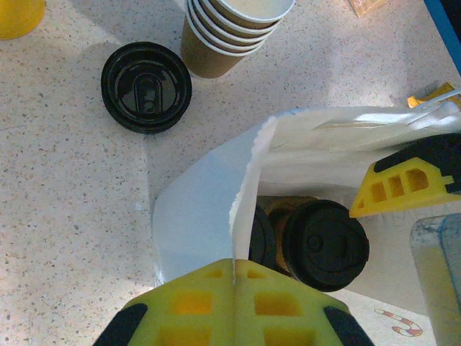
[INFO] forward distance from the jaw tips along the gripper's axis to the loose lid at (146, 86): 24.1 cm
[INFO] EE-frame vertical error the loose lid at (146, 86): 1.8 cm up
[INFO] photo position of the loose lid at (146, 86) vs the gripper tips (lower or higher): higher
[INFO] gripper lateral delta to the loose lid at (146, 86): 9.6 cm to the left
